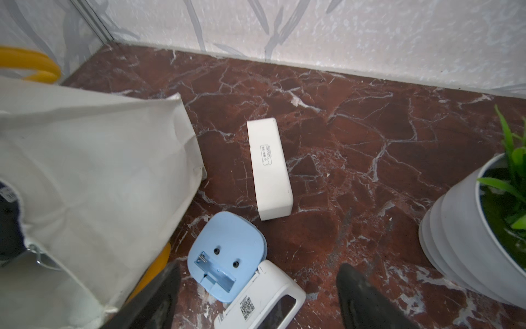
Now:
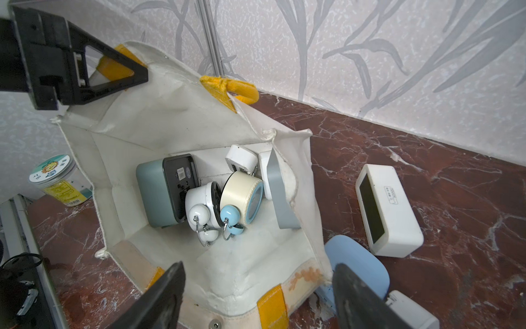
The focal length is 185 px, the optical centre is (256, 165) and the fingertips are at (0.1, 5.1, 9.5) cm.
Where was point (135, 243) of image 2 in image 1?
out of view
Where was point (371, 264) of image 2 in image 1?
[248, 235]
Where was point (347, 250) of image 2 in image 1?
[226, 226]
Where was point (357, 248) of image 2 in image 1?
[235, 222]
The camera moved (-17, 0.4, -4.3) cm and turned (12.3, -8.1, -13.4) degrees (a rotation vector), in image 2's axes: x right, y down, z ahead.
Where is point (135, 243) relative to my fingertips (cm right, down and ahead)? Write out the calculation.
Same point in image 1: out of view, so can't triangulate
Depth ≈ 21.5 cm
Right of the camera ≈ -14.1 cm
Down from the camera ≈ 8.5 cm
Offset = (right, down, depth) − fingertips = (-14.1, 8.5, 21.5) − (0.1, 5.1, 9.5) = (-14.2, 3.4, 12.0) cm
Between the fingers? no
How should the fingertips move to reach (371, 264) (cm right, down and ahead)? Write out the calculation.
Same point in image 1: (248, 235)
Lens distortion: small
Corrected for the turn = (248, 235) rotated by (-12.3, 8.1, 13.4) degrees = (252, 283)
Parallax in x = 252 − 371 = -119 px
Pixels from centre = 252 − 256 = -4 px
Depth = (focal length × move right − pixels from centre × move ahead) / parallax = (185 × (-17) − (-4) × (-4.3)) / (-119) = (-3145 − 17.2) / (-119) = -3162.2 / (-119) = 26.6 cm
Right of the camera ≈ 16.6 cm
Down from the camera ≈ 13.3 cm
Offset = (right, down, depth) − fingertips = (16.6, 13.3, 26.6) − (0.1, 5.1, 9.5) = (16.5, 8.2, 17.1) cm
Between the fingers? no
